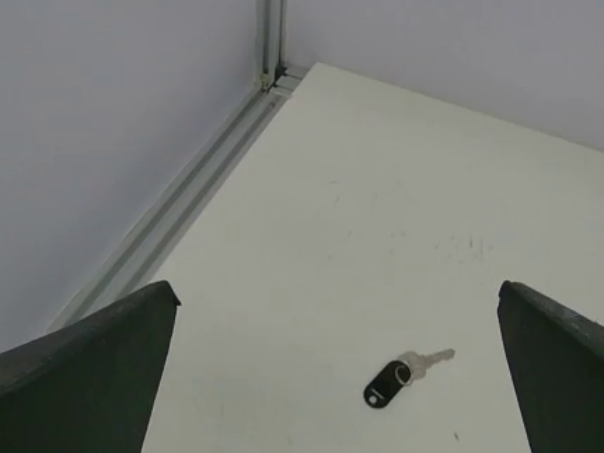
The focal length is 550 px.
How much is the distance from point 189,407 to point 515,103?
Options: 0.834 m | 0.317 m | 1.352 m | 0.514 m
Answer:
0.514 m
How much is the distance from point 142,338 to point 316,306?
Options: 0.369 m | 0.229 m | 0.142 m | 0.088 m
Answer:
0.369 m
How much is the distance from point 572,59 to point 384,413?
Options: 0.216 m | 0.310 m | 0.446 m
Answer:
0.446 m
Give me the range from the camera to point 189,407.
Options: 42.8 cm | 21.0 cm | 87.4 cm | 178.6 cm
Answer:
42.8 cm
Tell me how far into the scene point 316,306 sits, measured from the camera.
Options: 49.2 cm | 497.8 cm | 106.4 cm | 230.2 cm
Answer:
49.2 cm
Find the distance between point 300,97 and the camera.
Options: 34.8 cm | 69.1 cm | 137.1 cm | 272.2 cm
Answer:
69.1 cm
